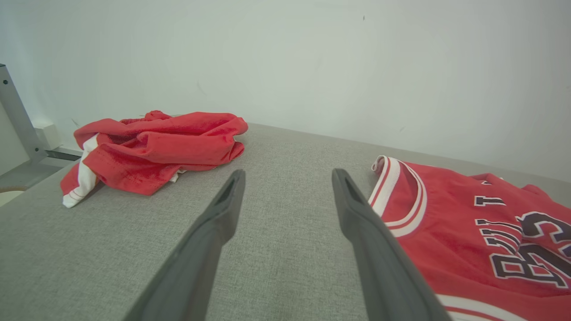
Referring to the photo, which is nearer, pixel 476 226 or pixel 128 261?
pixel 128 261

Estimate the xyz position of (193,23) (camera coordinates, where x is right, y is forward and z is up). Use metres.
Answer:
(-0.233, 0.541, 0.371)

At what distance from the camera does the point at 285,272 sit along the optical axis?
0.650 ft

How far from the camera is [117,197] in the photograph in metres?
0.246

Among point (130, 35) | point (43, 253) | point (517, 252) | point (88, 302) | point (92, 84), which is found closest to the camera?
point (88, 302)

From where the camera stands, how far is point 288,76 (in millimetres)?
577

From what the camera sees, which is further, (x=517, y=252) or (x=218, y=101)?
(x=218, y=101)

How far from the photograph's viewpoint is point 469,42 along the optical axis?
0.498 m

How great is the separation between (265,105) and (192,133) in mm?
368

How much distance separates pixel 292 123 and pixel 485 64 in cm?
50.6

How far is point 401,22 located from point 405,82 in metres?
0.140

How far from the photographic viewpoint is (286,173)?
1.025 ft

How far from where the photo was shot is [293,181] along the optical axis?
30.0 centimetres

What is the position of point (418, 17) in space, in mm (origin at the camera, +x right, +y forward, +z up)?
(305, 486, 353)

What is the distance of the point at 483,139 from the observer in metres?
0.603

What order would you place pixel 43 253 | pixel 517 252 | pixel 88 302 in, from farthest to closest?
pixel 517 252 > pixel 43 253 > pixel 88 302

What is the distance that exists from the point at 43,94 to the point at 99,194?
2.579 feet

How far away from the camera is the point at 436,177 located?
29.9cm

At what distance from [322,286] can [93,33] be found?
0.839 meters

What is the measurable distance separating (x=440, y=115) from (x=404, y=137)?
104 millimetres

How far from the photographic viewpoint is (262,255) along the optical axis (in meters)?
0.208

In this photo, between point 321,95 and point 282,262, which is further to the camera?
point 321,95

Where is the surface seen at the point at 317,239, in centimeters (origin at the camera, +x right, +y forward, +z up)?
(3.3, 22.8, -7.3)
